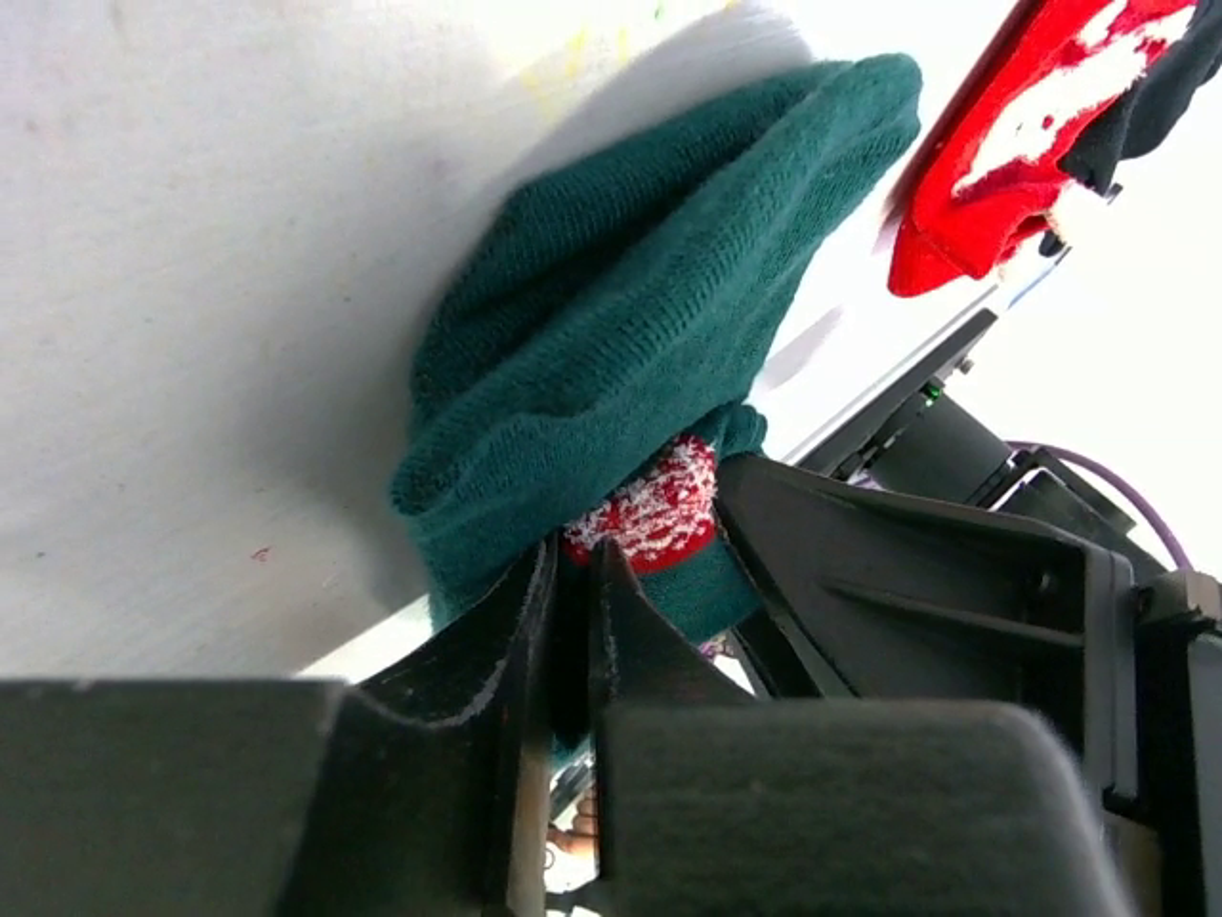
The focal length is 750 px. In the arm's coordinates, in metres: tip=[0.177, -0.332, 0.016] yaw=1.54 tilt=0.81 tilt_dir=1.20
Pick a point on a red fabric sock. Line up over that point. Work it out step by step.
Red fabric sock: pixel (990, 186)
Where the gripper would land: (544, 517)
Offset right in the picture: about 0.129 m
Offset up in the picture: about 0.014 m
Picture right, in the arm's axes = (cos(yaw), sin(yaw)) = (cos(1.54), sin(1.54)) = (0.031, 1.000)
Picture up, in the arm's axes = (-sin(yaw), cos(yaw)) = (-1.000, 0.031)
Move = offset right * picture right + offset up * picture up = 0.129 * (0.031, 1.000) + 0.014 * (-1.000, 0.031) = (-0.010, 0.129) m
Target = tip + move = (0.177, -0.332) + (-0.010, 0.129) = (0.167, -0.203) m
Distance to move = sqrt((-0.010)^2 + 0.129^2) = 0.129 m
Lined up to begin with (within 0.02 m)? 0.129 >= 0.02, so no
